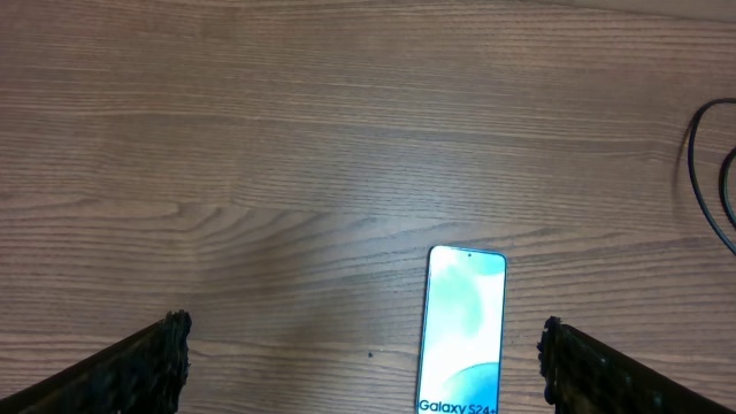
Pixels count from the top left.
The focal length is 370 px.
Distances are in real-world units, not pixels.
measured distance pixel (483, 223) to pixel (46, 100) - 439 mm
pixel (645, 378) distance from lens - 66 mm
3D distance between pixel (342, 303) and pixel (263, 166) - 150 mm
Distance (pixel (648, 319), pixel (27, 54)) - 664 mm
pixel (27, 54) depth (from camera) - 359 mm
